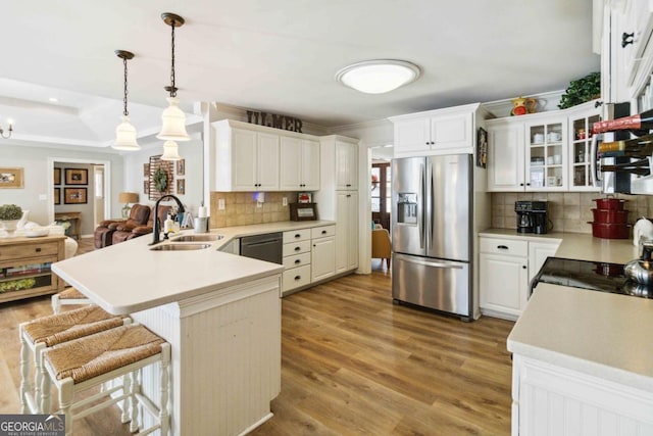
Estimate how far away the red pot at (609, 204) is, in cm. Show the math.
Opposite edges: (593, 200), (625, 201)
Real size ≈ 27.3 cm
Size in the image = √((625 − 593)² + (201 − 200)²) = 32 px
Focal length ≈ 340 px
Distance = focal length × real size ÷ size in the image = 340 × 27.3 ÷ 32 = 290.1 cm
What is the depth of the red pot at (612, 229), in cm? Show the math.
Opposite edges: (591, 230), (630, 232)
Real size ≈ 32.9 cm
Size in the image = √((630 − 591)² + (232 − 230)²) = 39 px
Distance = focal length × real size ÷ size in the image = 340 × 32.9 ÷ 39 = 286.8 cm
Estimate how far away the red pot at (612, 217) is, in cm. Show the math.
Opposite edges: (592, 215), (628, 217)
Real size ≈ 30.4 cm
Size in the image = √((628 − 592)² + (217 − 215)²) = 36 px
Distance = focal length × real size ÷ size in the image = 340 × 30.4 ÷ 36 = 287.1 cm
